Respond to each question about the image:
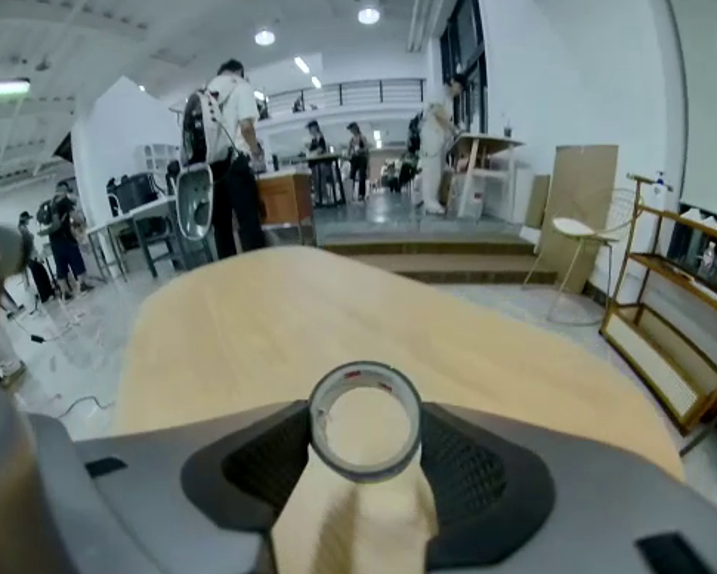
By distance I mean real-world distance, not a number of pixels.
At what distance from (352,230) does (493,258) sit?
120.9 centimetres

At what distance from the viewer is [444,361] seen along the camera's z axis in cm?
23.8

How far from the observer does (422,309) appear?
33.6 cm

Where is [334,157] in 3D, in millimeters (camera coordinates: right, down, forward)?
(-332, -1791, 2838)

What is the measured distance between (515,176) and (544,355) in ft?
7.086

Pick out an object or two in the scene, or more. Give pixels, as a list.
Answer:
- upright tape roll [367,373]
- white chair [571,227]

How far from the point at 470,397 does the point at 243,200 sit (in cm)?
158.2

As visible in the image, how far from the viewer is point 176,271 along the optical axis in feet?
6.813

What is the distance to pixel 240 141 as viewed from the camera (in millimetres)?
1172

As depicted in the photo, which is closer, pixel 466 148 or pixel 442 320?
pixel 442 320

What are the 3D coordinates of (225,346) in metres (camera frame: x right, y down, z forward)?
(-0.187, 0.083, 0.282)

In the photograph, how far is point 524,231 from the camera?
175.5cm

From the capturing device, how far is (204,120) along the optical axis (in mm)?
970

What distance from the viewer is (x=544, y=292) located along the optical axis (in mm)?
1227

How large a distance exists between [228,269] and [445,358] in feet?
1.905

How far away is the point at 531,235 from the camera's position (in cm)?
165.3

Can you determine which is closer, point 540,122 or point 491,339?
point 491,339

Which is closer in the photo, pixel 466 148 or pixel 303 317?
pixel 303 317
